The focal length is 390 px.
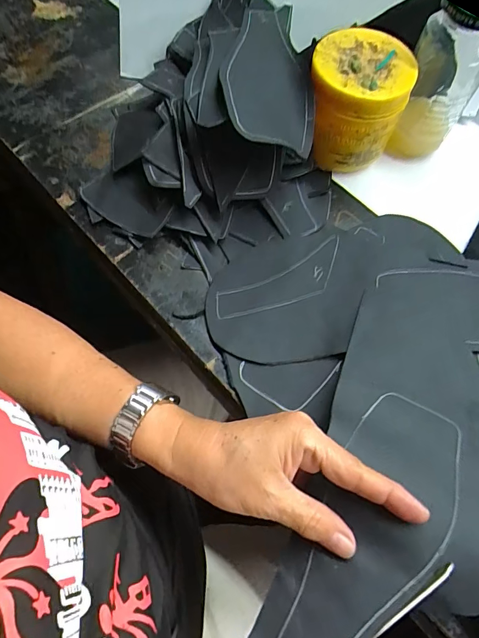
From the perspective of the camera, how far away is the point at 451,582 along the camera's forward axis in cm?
22.3

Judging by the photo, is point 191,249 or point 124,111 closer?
point 191,249

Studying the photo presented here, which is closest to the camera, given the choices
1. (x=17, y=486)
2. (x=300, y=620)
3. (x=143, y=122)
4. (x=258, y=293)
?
(x=17, y=486)

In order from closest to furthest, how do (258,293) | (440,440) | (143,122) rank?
(440,440), (258,293), (143,122)

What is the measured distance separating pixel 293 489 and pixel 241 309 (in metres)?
0.15

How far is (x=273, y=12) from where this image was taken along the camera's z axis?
363 millimetres

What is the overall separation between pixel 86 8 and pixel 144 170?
308 mm

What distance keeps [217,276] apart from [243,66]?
18.3 cm

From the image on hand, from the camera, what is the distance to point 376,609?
0.22 m

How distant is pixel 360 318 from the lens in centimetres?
32.9

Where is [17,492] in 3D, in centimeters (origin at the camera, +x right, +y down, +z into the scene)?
(-9.6, 7.5, 17.0)

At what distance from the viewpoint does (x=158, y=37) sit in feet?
1.56

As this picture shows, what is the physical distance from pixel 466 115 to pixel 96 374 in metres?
0.43

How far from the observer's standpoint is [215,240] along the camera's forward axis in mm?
356

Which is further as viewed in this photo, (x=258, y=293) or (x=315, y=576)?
(x=258, y=293)

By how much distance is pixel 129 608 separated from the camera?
21.6 centimetres

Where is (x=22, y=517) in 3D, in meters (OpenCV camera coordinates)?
(-0.092, 0.084, 0.167)

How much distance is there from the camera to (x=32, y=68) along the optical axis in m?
0.47

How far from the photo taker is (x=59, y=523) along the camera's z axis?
18.5 centimetres

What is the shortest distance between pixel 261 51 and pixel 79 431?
349 millimetres

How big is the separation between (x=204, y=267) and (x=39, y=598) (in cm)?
26.0

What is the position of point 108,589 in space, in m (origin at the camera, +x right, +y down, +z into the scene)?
(-0.070, 0.144, 0.209)

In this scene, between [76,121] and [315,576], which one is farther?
[76,121]
